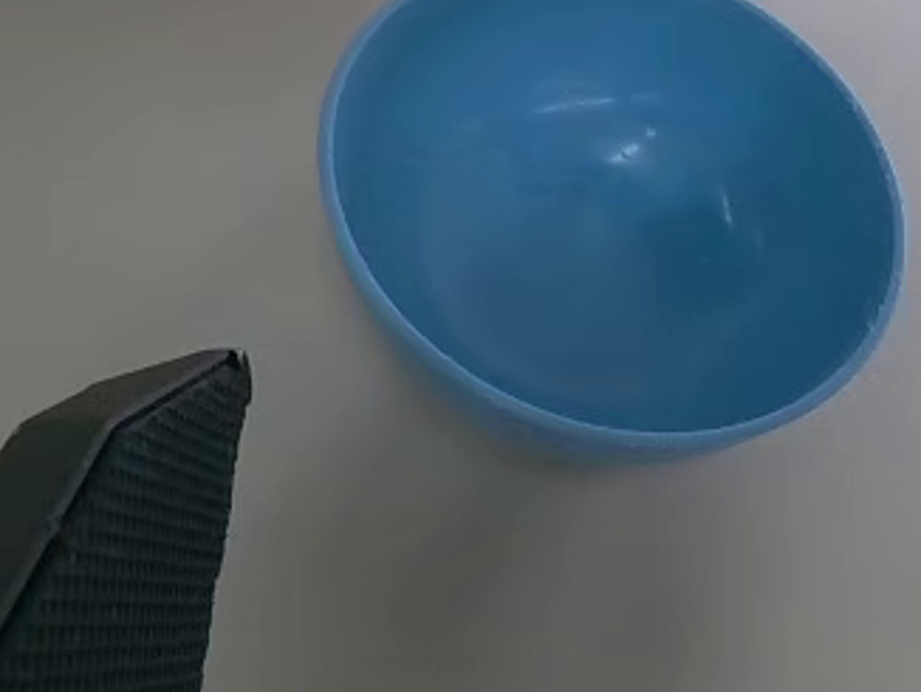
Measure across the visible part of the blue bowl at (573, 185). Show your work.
Actual size ~ 12.7 cm
Edge pixels: (325, 103), (896, 293)
Size in pixels = sqrt((896 - 325)**2 + (293 - 103)**2) = 602 px
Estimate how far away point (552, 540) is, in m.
0.245
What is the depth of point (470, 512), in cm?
24.4
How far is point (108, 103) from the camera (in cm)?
28.1
